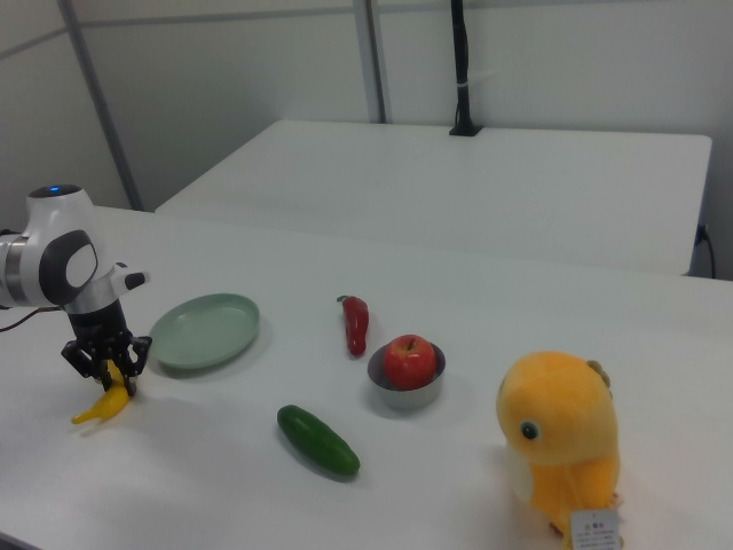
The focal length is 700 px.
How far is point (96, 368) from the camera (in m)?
1.089
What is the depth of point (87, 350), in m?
1.078
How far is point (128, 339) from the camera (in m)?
1.071
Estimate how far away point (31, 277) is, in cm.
86.8
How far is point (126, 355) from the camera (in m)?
1.102
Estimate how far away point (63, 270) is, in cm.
88.5
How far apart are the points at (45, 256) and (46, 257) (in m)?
0.002
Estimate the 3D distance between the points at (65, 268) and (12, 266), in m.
0.062
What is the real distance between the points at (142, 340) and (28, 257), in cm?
25.6
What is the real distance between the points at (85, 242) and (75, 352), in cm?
24.3
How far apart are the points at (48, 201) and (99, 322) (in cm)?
20.0
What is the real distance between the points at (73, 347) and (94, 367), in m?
0.044
